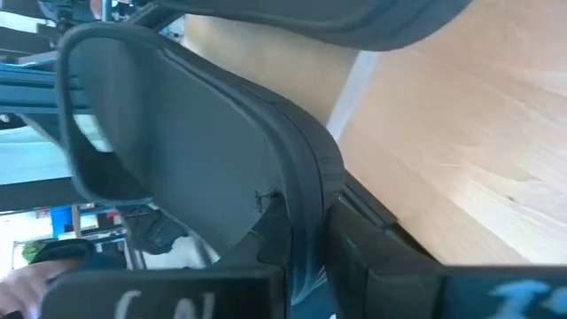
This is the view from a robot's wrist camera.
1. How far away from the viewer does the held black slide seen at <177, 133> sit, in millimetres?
154 millimetres
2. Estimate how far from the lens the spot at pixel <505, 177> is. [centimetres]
18.8 centimetres
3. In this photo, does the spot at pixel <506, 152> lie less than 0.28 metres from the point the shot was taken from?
yes
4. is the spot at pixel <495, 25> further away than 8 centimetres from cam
yes
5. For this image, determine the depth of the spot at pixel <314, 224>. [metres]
0.088 metres
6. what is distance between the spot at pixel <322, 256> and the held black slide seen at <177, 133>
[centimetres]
10.3 centimetres
